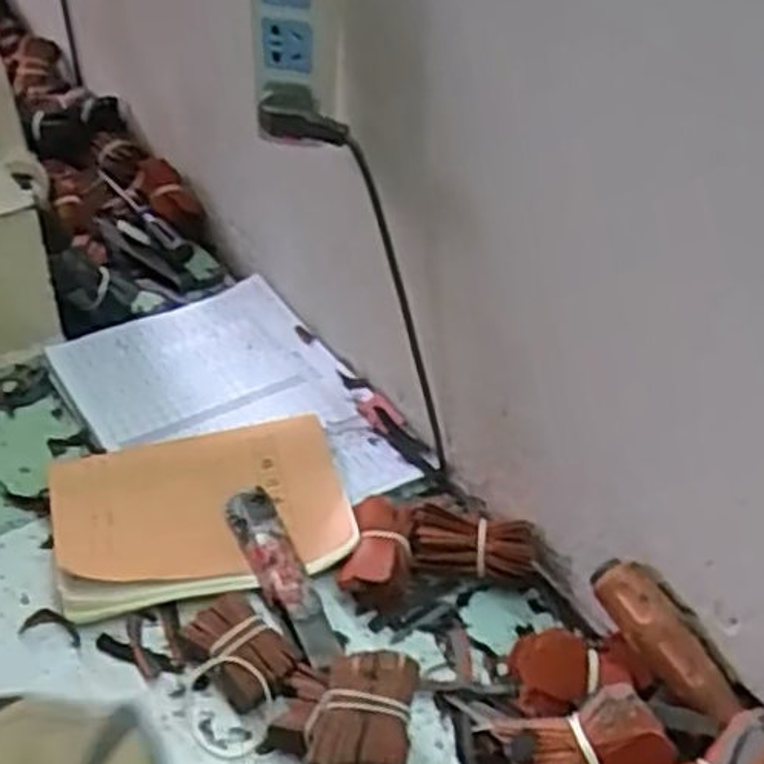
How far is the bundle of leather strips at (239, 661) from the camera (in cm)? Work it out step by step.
Edges: (199, 609), (277, 694)
Real size ~ 7.2 cm
Apparent size = sqrt((277 - 199)**2 + (694 - 609)**2) = 115 px
Focal length ~ 990 px
Distance = focal length * real size / apparent size = 990 * 7.2 / 115 = 62.0 cm
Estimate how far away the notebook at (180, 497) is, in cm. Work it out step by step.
Edges: (52, 550), (347, 493)
Real size ~ 21.3 cm
Apparent size = sqrt((347 - 52)**2 + (550 - 493)**2) = 300 px
Distance = focal length * real size / apparent size = 990 * 21.3 / 300 = 70.3 cm
